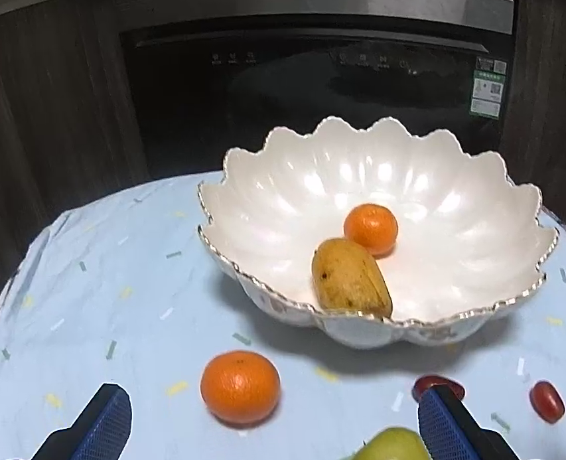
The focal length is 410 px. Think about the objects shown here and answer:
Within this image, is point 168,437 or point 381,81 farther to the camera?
point 381,81

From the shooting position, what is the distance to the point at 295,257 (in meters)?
0.342

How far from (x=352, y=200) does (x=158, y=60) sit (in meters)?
0.409

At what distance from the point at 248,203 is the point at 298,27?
305 millimetres

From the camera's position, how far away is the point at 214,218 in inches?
12.30

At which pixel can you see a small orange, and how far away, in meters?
(371,228), 0.322 meters

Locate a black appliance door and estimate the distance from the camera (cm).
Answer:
(318, 91), 56.5 cm

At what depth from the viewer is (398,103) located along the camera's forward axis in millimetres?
540

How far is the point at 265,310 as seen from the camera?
9.75 inches

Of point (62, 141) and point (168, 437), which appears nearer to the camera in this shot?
point (168, 437)

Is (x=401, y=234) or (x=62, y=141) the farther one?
(x=62, y=141)

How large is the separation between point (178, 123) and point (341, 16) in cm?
32.1

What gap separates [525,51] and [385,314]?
423 millimetres

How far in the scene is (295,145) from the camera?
16.05 inches

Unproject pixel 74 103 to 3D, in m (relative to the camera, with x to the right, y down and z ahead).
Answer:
(-0.330, -0.212, 0.575)

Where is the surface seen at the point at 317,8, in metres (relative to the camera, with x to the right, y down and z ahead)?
(0.047, -0.298, 0.489)

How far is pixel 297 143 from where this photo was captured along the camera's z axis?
40.9 centimetres

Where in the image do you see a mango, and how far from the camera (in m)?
(349,275), 0.272 m

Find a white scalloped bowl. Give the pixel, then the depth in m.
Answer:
[478,198], 0.359 m

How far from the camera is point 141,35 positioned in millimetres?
576

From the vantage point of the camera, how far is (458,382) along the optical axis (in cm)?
23.9
